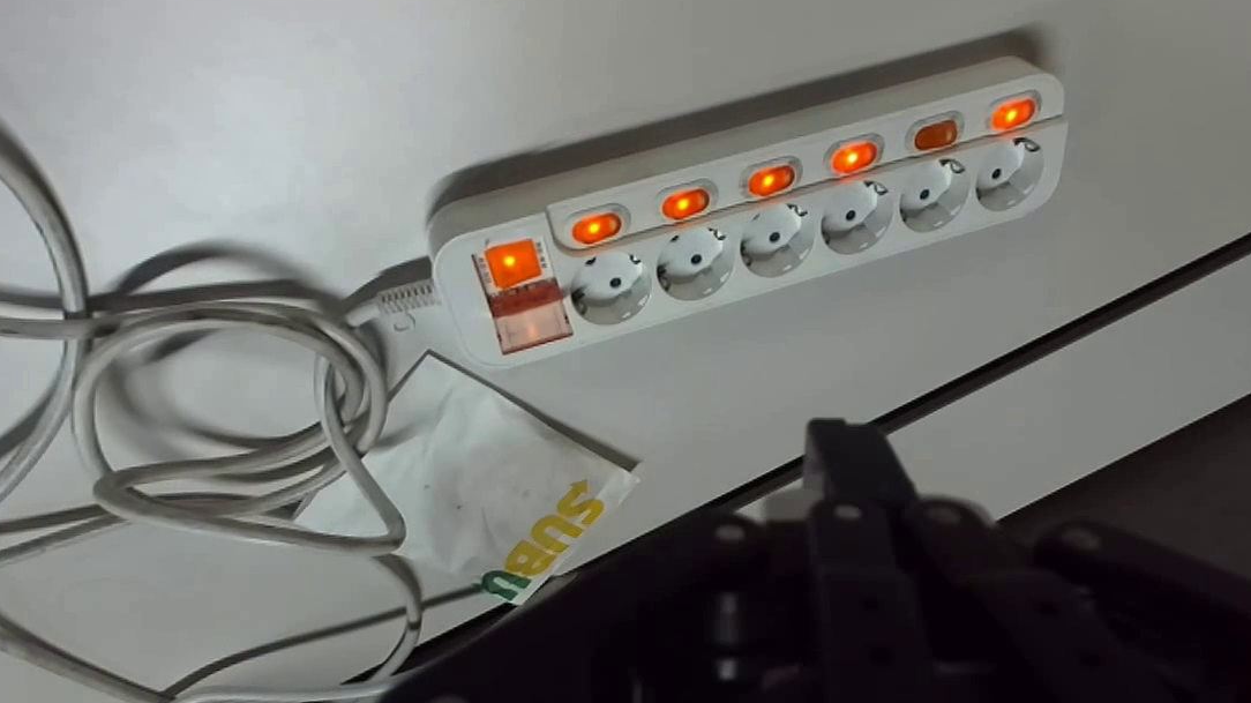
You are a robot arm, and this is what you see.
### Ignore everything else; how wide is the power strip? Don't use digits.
three inches

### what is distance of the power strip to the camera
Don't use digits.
fifteen inches

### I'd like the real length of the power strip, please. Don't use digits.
twelve inches

